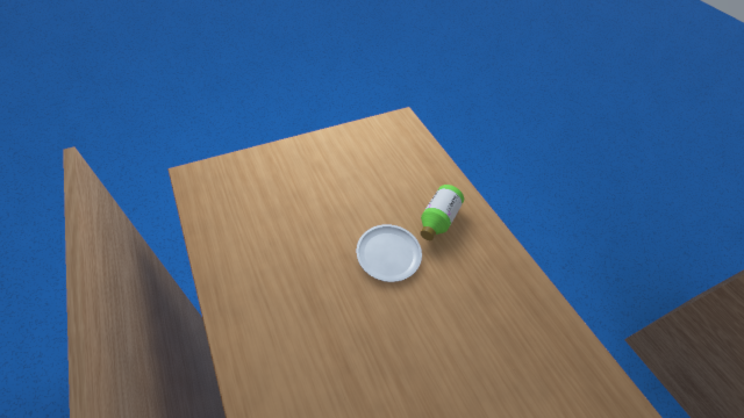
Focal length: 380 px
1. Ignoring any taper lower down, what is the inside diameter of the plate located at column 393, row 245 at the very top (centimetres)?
12.6
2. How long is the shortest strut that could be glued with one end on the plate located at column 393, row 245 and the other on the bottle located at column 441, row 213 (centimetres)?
1.3
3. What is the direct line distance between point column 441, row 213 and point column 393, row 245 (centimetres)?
12.1
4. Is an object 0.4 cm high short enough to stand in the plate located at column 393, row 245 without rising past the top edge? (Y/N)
Y
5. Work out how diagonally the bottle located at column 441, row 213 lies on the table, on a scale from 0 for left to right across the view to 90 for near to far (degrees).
60
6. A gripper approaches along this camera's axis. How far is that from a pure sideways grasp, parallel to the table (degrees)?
53
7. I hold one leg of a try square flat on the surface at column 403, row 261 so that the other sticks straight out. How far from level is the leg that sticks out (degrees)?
90
